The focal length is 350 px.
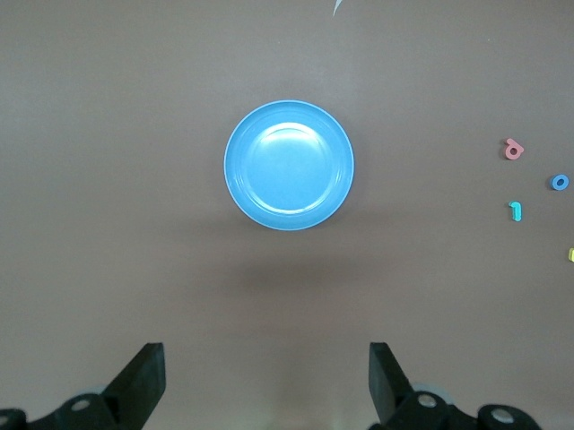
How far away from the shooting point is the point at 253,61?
0.518 meters

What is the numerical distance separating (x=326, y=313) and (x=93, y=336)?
416 millimetres

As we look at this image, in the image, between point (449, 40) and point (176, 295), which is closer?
point (449, 40)

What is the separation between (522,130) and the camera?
53.5 centimetres

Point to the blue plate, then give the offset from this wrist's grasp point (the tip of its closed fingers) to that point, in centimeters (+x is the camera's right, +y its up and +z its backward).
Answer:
[289,165], offset (0.9, 14.6, -37.6)

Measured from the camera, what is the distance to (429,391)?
24.75 inches

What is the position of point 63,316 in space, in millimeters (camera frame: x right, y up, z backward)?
(-400, -173, -607)

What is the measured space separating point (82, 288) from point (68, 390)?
209mm

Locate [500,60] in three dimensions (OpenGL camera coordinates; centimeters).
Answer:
(31.4, 23.7, -51.4)

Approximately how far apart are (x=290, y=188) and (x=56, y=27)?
421 millimetres

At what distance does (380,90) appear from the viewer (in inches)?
20.64

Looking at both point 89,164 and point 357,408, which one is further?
point 357,408

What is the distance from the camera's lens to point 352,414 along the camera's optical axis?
64.2cm

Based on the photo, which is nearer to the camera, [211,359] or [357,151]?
[357,151]

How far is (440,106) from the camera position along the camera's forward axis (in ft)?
1.734

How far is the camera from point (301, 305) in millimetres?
597

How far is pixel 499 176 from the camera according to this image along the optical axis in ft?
1.803

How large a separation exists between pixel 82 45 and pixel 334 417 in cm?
75.4
